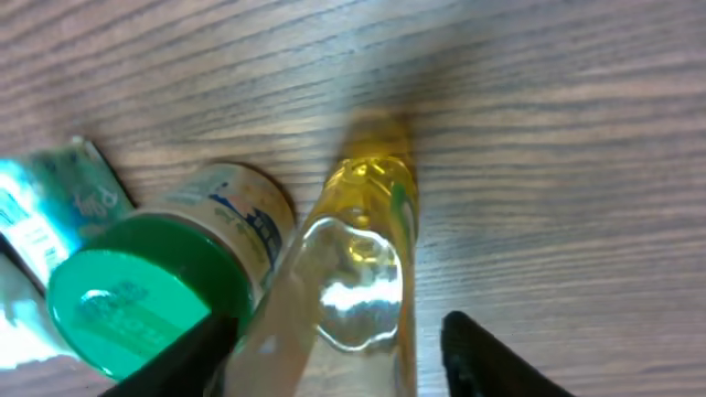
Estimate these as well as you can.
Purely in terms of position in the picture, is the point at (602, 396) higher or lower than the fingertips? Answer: lower
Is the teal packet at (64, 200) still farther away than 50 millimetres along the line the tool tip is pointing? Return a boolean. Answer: true
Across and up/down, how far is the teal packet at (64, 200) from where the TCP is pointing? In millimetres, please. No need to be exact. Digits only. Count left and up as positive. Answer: (130, 3)
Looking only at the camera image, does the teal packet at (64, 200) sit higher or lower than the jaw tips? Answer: higher
